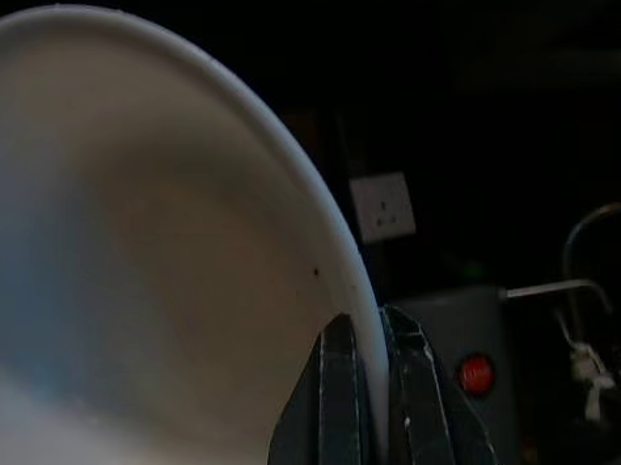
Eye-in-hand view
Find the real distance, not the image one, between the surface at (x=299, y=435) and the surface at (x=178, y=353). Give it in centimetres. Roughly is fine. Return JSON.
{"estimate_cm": 8}
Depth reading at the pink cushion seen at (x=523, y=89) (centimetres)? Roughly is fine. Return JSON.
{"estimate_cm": null}
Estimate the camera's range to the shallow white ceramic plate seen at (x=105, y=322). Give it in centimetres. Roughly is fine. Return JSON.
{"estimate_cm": 15}
